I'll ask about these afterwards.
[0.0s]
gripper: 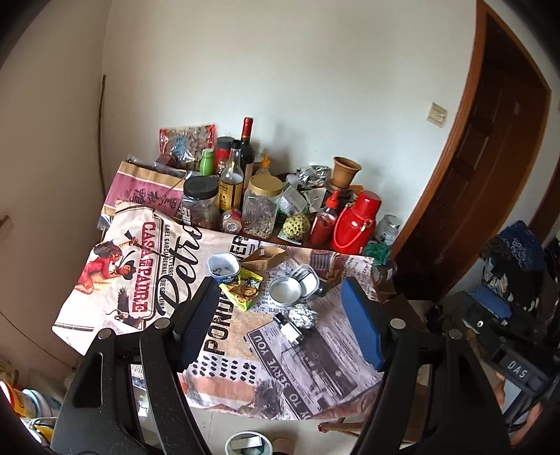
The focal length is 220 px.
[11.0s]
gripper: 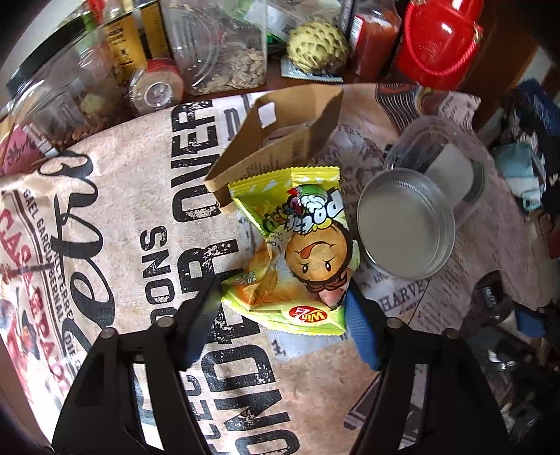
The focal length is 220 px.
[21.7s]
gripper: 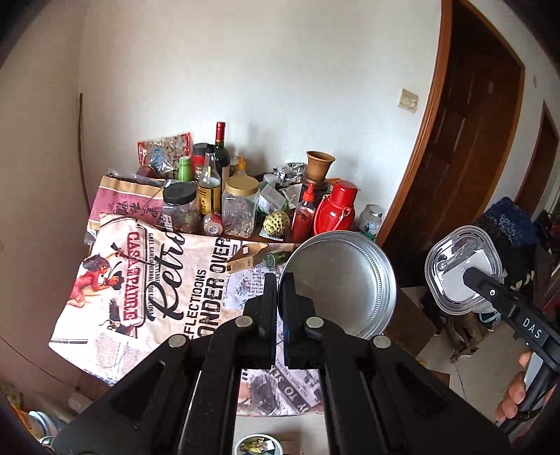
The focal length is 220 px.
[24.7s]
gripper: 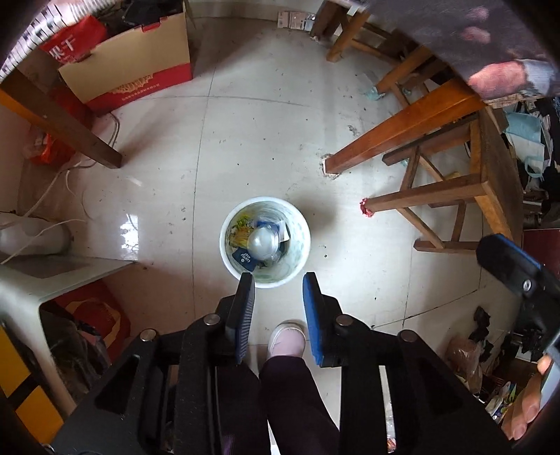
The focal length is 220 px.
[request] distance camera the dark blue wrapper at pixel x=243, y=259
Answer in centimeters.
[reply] 47.6 cm.
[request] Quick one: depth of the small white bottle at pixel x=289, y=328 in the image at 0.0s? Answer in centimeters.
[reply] 37.9 cm.
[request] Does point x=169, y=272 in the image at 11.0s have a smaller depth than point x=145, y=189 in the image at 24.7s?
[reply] Yes.
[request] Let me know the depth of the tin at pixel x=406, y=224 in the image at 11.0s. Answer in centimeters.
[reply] 12.4 cm.
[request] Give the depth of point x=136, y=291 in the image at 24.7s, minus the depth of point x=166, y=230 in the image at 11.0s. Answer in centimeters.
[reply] 37.0 cm.
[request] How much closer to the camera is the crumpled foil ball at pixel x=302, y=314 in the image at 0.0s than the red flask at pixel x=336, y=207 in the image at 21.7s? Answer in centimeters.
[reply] 13.9 cm.
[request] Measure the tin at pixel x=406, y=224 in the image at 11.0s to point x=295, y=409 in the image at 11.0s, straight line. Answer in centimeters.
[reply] 13.5 cm.
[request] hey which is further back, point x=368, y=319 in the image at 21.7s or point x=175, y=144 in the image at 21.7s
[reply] Point x=175, y=144 in the image at 21.7s.
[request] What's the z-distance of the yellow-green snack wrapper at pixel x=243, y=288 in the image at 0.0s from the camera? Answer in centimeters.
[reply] 44.5 cm.
